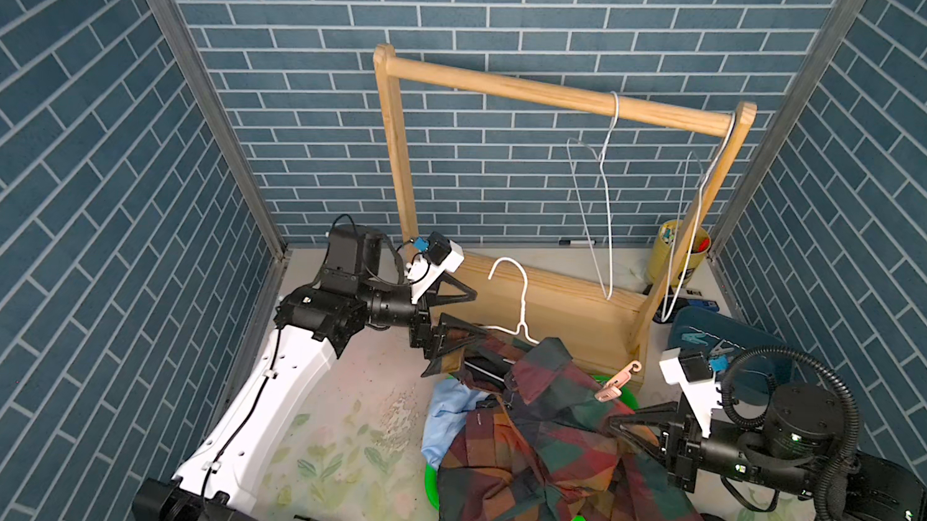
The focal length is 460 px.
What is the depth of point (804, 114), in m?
0.942
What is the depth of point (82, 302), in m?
0.648
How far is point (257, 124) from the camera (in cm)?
99.6
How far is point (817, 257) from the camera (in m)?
0.893
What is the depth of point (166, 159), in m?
0.825
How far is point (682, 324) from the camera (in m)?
1.035
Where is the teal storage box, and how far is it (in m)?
(775, 353), 0.985 m
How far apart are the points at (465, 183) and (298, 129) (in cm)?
39.1
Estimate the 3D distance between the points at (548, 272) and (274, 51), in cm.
75.1
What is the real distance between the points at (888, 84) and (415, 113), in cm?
83.4
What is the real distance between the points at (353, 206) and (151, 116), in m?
0.455
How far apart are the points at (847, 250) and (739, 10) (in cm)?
47.7
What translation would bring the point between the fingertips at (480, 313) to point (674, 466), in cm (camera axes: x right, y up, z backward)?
20.8, -15.5, 16.3
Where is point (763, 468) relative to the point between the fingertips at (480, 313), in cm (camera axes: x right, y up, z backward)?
28.4, -14.5, 19.4
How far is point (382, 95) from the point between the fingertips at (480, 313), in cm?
38.3
